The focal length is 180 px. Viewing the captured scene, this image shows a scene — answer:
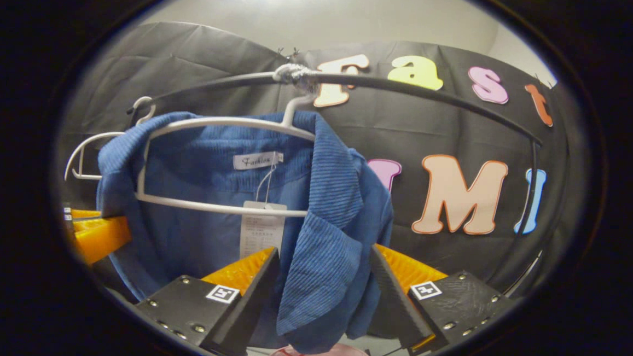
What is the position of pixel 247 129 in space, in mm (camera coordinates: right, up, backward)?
(-73, 57, -165)

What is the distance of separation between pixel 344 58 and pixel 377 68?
0.218 m

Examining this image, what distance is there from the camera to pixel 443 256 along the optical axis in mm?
456

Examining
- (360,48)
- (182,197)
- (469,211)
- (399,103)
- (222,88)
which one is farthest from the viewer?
(360,48)

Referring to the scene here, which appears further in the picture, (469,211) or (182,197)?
(469,211)

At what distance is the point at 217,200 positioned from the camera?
0.510 feet

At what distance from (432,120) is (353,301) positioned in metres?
0.667

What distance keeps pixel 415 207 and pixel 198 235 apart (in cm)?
60.9

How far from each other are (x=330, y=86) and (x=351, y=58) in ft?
0.757

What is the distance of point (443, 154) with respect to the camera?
47.6cm

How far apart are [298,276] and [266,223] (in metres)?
0.071

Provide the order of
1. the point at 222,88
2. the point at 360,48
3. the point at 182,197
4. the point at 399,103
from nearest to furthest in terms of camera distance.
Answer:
the point at 182,197 → the point at 222,88 → the point at 399,103 → the point at 360,48

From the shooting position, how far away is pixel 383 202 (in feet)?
0.822

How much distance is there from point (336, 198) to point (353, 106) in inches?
24.67

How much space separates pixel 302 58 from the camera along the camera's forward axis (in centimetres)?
87.7

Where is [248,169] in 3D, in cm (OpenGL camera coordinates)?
(-6.9, 0.9, -16.6)

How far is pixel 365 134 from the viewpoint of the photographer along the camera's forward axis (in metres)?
0.630

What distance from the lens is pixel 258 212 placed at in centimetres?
15.8

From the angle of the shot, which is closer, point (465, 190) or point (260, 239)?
point (260, 239)

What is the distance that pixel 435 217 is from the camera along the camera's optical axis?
490 mm

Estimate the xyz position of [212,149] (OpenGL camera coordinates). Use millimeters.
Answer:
(-104, 32, -150)

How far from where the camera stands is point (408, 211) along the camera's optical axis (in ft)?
1.778
